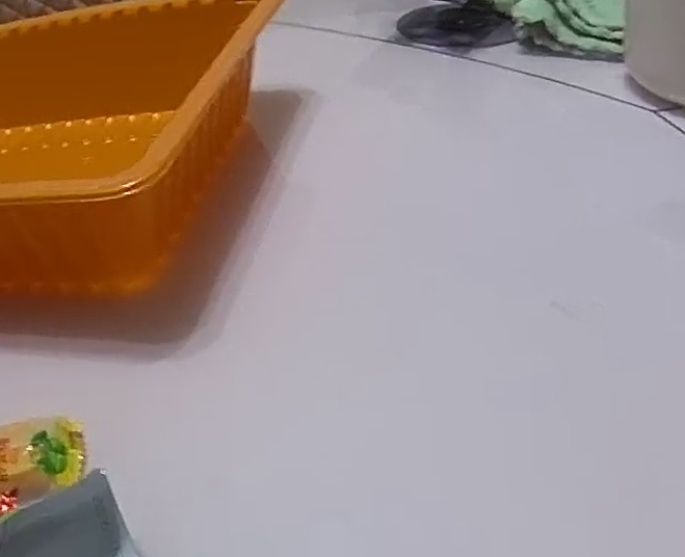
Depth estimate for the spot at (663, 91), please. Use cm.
40.7 cm

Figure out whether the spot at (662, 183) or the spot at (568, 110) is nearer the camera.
the spot at (662, 183)

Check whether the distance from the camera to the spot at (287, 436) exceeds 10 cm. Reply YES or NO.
YES

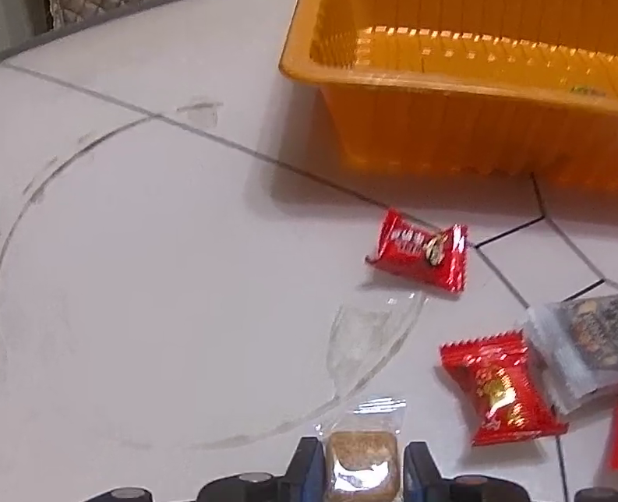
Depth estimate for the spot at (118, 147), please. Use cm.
31.9 cm

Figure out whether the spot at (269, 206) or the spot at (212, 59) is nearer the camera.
the spot at (269, 206)

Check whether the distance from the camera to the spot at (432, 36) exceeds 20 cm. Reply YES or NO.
YES

